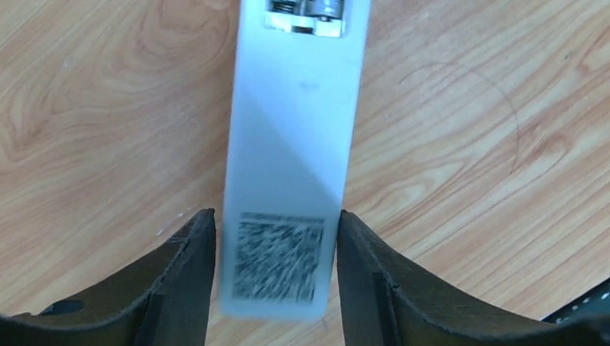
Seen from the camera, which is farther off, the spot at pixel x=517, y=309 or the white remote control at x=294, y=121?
the spot at pixel x=517, y=309
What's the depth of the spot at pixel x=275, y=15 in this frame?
about 117 millimetres
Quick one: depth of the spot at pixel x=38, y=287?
about 163 millimetres
